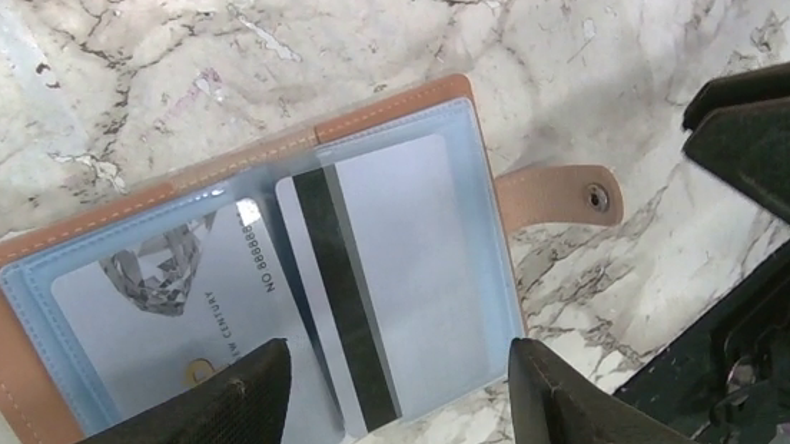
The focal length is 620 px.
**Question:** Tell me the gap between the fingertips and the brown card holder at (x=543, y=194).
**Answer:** Something like 10.3 centimeters.

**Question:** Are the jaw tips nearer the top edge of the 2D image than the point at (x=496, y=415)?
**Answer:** Yes.

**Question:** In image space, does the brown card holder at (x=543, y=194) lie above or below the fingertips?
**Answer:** The brown card holder at (x=543, y=194) appears above the fingertips in the shot.

